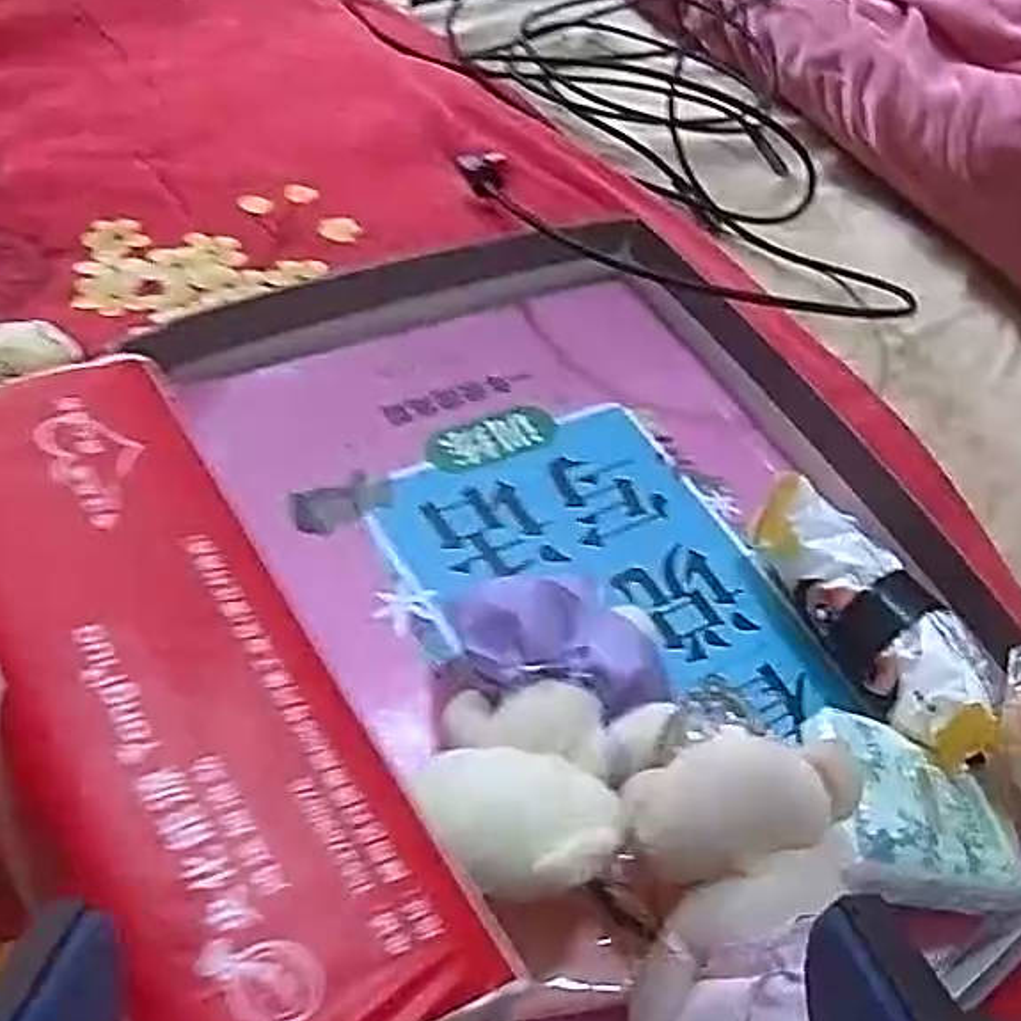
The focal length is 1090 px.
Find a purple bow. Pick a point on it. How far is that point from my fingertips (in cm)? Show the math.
Where the fingertips would meet: at (471, 906), depth ≈ 13.1 cm
Purple bow: at (528, 625), depth ≈ 29.2 cm
Forward = object depth - fingertip depth = 29.2 - 13.1 = 16.1 cm
Right of the fingertips ≈ 1.5 cm
Down from the fingertips ≈ -3.4 cm
Distance = √(forward² + right² + down²) = √(16.1² + 1.5² + (-3.4)²) = 16.5 cm
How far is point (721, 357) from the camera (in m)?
0.416
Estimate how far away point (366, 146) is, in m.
0.474
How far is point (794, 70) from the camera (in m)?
0.570
